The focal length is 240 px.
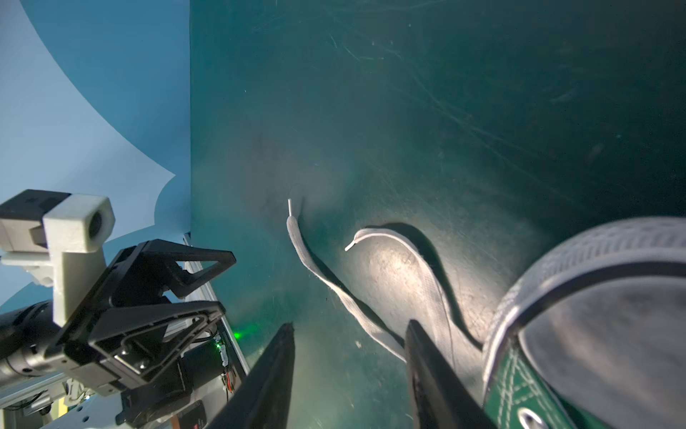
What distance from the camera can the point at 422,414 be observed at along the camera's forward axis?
0.258 ft

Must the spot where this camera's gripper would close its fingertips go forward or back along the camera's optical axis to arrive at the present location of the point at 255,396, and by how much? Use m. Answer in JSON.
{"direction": "back", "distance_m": 0.033}

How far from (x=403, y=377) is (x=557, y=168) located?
15.6 centimetres

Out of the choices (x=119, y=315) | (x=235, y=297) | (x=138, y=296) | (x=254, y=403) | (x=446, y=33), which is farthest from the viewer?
(x=235, y=297)

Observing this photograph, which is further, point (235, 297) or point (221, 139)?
point (235, 297)

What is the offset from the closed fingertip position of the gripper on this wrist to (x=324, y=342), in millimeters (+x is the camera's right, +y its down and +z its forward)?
(-18, 83, 142)

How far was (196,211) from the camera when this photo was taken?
0.520 meters

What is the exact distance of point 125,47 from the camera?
1.323ft

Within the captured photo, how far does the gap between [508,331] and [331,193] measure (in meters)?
0.141

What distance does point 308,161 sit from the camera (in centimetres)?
22.1

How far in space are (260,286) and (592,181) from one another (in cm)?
33.5

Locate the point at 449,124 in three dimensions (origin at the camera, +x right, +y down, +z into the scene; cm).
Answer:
(5.6, -3.6, 13.0)

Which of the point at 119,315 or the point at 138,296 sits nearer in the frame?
the point at 119,315

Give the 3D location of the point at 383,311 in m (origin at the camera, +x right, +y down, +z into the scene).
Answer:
(0.028, 0.079, 0.178)

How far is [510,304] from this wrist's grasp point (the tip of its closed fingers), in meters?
0.070

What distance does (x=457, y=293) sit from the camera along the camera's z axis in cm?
13.7

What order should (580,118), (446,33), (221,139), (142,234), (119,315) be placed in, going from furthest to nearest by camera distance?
(142,234), (221,139), (119,315), (446,33), (580,118)

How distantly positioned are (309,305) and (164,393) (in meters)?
0.318

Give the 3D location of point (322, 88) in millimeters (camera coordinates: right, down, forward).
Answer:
(-18, -81, 196)

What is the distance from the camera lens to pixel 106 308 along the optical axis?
0.575 ft

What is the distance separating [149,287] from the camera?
8.70 inches

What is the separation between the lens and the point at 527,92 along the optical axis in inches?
4.14

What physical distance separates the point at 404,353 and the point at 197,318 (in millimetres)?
163

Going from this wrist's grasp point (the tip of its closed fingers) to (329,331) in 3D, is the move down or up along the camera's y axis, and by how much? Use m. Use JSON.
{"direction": "down", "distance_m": 0.068}

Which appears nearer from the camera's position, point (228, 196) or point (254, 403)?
point (254, 403)

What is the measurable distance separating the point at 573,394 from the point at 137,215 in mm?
700

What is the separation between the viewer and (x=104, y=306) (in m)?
0.176
